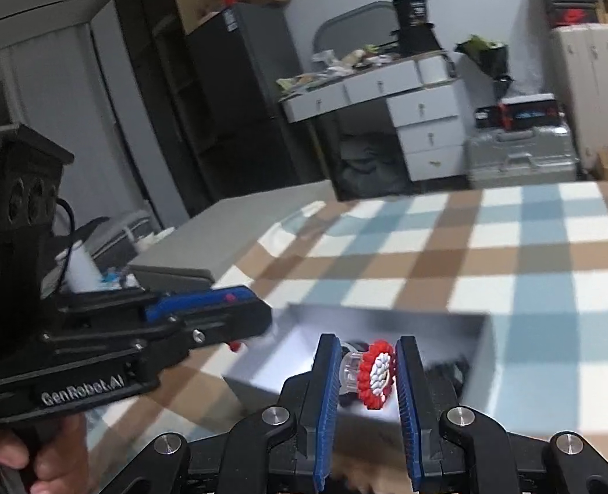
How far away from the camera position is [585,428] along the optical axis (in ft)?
0.507

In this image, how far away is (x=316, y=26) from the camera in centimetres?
204.8

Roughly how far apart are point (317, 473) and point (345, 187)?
82.58 inches

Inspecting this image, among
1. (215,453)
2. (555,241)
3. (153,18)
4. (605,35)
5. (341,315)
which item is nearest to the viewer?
(215,453)

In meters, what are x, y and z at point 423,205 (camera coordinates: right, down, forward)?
(0.201, -0.072, 0.583)

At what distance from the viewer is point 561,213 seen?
38.7 cm

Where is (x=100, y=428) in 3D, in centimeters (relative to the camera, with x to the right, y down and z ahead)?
(-26.4, 21.6, 35.2)

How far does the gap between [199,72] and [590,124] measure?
2.263m

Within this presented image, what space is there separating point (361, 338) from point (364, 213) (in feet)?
1.242

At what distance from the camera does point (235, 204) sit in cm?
91.0

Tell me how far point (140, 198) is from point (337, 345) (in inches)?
139.30

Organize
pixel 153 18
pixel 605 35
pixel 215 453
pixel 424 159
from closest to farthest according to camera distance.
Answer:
pixel 215 453 < pixel 605 35 < pixel 424 159 < pixel 153 18

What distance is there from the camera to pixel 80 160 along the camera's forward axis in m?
2.919

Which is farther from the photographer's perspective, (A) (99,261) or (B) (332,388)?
(A) (99,261)

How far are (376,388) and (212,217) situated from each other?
2.714ft

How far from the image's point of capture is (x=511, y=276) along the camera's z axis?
0.325 metres

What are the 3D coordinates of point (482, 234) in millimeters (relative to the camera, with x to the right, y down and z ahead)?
(230, -18, 426)

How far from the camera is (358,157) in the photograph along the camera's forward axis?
80.45 inches

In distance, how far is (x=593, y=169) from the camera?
46.76 inches

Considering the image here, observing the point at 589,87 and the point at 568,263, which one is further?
the point at 589,87

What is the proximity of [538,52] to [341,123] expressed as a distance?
1335mm

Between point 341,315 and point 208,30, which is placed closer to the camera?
point 341,315

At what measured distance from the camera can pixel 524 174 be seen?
1223 millimetres
